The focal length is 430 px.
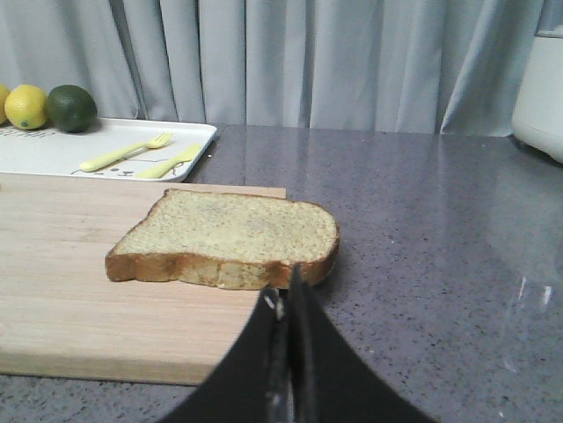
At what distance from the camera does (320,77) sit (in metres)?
0.722

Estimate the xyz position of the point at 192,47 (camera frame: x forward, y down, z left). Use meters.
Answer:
(0.728, -0.257, 0.145)

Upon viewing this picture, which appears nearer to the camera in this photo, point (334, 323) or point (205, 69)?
point (334, 323)

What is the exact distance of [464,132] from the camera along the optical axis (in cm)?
75.5

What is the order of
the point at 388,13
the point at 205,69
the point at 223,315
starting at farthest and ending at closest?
the point at 205,69, the point at 388,13, the point at 223,315

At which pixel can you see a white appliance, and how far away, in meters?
(541, 79), 0.586 meters

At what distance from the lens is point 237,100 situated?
756 mm

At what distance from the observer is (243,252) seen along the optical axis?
0.895 feet

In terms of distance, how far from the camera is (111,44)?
708mm

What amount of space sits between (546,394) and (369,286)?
117 mm

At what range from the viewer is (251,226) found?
30.6 cm

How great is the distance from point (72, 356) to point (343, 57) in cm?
61.9

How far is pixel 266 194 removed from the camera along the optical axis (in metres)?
0.413

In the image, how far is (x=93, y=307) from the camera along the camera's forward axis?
0.245 meters

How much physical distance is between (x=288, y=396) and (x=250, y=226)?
21.0 centimetres

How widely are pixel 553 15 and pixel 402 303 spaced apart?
1.904ft

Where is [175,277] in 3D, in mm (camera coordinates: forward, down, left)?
(272, 48, 65)

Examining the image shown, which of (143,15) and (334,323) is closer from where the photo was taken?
(334,323)
